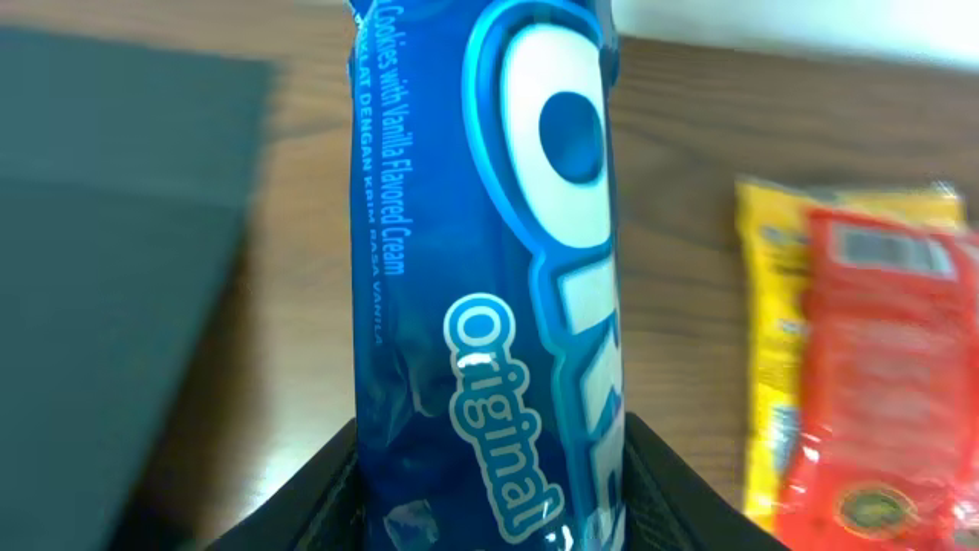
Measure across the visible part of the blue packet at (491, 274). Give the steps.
Physical size ≈ 3.7 cm
Edge pixels: (353, 277), (615, 273)
Size in pixels = √((615 − 353)² + (277 − 273)²) = 262 px
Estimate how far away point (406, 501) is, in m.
0.07
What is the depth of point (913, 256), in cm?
22.2
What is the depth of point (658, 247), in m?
0.27
